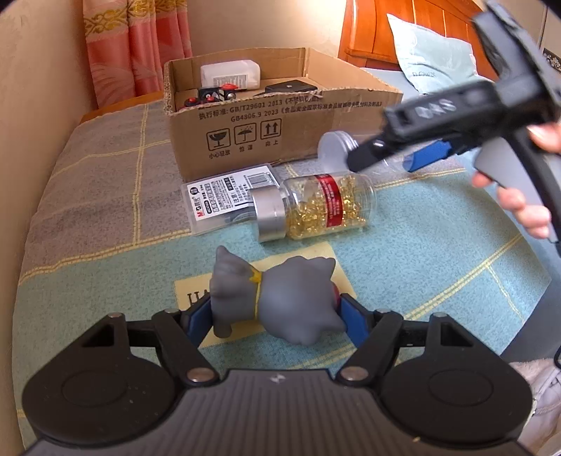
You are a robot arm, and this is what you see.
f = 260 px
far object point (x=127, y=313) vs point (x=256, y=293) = point (x=127, y=313)
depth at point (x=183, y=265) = 0.185 m
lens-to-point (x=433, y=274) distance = 0.189 m
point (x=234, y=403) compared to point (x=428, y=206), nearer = point (x=234, y=403)
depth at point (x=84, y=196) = 0.215 m
